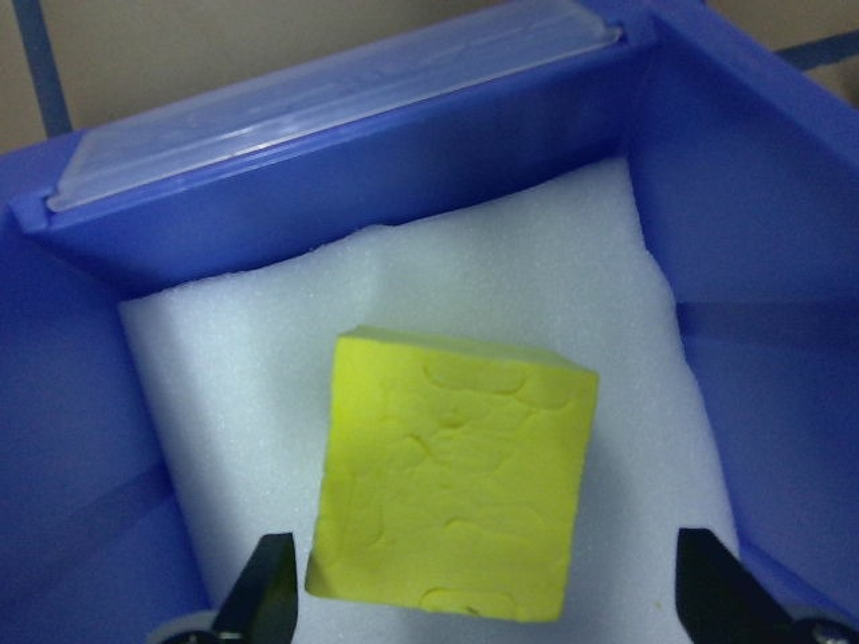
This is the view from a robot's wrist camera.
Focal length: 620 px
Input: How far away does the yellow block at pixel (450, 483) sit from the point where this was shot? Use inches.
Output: 5.5 in
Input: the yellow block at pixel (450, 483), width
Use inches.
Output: 2.3 in
